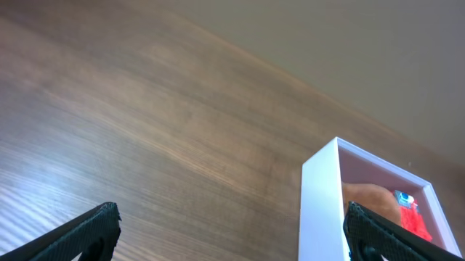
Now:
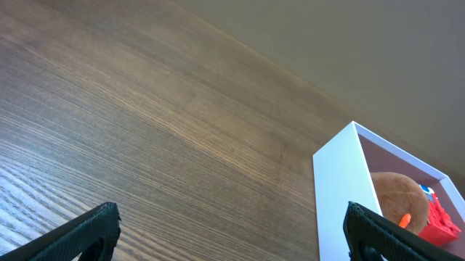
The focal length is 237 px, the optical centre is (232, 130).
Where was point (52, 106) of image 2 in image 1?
[67, 144]
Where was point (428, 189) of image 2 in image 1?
[408, 197]
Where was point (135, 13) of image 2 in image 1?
[135, 33]
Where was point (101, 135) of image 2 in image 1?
[108, 166]
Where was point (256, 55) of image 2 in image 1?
[253, 61]
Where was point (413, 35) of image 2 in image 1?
[410, 36]
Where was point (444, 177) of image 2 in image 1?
[427, 185]
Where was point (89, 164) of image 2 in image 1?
[100, 194]
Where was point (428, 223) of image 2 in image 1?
hidden
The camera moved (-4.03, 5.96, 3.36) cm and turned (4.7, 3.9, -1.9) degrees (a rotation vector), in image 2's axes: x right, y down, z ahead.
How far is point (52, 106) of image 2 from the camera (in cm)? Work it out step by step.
Match in image 1: (67, 144)
Lens distortion: small
Corrected for the turn = (67, 144) rotated by (-4.7, -3.9, 1.9) degrees = (40, 159)
Parallax in y = 159 − 106 = 53 px
Pixels from centre = 159 − 130 = 29 px
Depth = (focal length × move down − pixels from centre × move ahead) / parallax = (237 × 5.96 − 29 × 3.36) / 53 = (1412.52 − 97.44) / 53 = 1315.08 / 53 = 24.8 cm
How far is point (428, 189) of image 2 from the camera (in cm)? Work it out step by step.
Match in image 1: (408, 197)
Lens distortion: small
Corrected for the turn = (408, 197) rotated by (-4.7, -3.9, 1.9) degrees = (386, 220)
Parallax in x = 386 − 428 = -42 px
Pixels from centre = 386 − 232 = 154 px
Depth = (focal length × move right − pixels from centre × move ahead) / parallax = (237 × (-4.03) − 154 × 3.36) / (-42) = (-955.11 − 517.44) / (-42) = -1472.55 / (-42) = 35.1 cm
